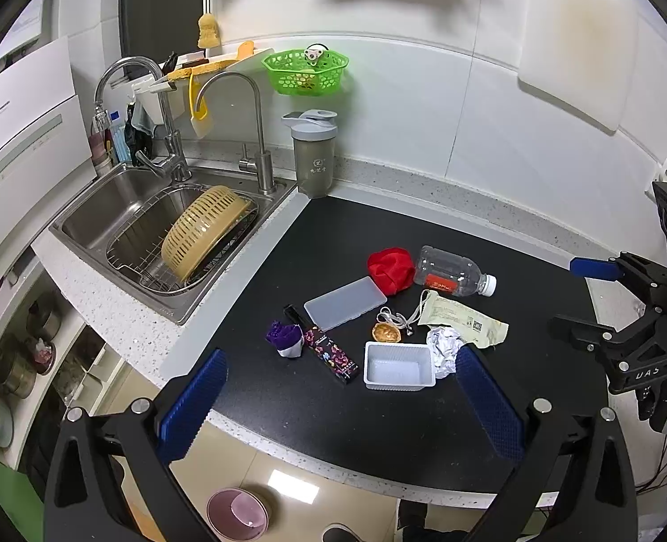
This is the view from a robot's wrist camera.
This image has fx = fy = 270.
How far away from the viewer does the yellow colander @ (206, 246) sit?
About 39.5 centimeters.
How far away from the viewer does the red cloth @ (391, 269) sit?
About 37.2 centimeters.
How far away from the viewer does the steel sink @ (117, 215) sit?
About 74.1 centimeters.
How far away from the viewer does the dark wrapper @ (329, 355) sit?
About 30.6 centimeters.
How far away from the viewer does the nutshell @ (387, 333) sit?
About 34.2 centimeters.
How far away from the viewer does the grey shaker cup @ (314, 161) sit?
About 48.5 centimeters.
